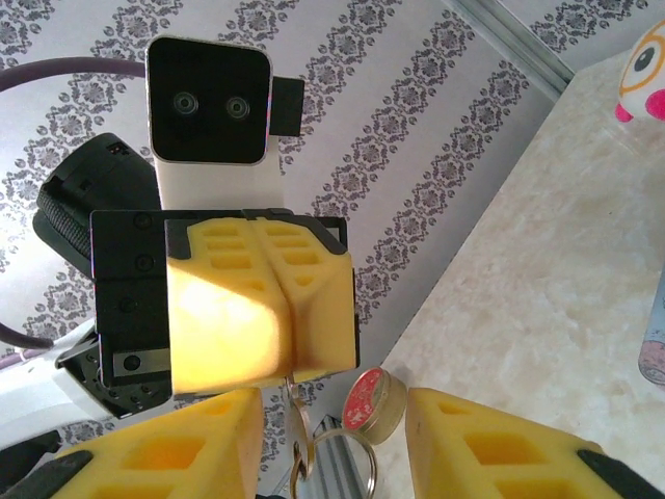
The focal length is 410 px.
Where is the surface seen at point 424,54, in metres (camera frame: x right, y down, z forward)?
(0.156, -0.339, 0.691)

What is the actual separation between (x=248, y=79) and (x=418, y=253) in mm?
610

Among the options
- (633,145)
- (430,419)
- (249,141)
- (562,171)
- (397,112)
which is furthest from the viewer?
(397,112)

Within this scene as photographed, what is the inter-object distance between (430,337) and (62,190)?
50.3 centimetres

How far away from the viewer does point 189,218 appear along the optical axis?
0.520 ft

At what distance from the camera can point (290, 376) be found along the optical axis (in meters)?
0.088

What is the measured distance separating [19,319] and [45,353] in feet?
1.431

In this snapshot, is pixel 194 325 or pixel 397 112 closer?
pixel 194 325

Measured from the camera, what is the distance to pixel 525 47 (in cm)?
69.8

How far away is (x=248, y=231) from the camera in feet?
0.437

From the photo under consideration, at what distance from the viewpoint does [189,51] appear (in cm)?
14.2

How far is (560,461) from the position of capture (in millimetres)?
61

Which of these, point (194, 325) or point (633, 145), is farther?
point (633, 145)

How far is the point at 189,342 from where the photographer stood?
9.5 cm

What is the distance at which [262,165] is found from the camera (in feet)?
0.545

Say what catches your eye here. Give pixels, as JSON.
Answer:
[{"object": "thin silvery metal key", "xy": [290, 393]}]

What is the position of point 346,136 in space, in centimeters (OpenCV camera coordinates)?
(2.3, -19.7, 68.6)

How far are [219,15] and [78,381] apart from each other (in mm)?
585
